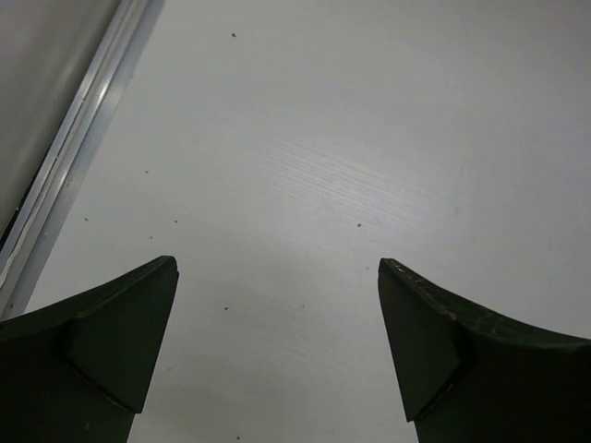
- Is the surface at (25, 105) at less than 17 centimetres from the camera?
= no
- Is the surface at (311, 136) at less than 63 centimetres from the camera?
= yes
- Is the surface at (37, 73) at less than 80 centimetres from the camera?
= yes
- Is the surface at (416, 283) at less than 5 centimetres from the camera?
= no
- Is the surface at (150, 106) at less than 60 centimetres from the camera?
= yes
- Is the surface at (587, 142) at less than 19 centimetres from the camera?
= no
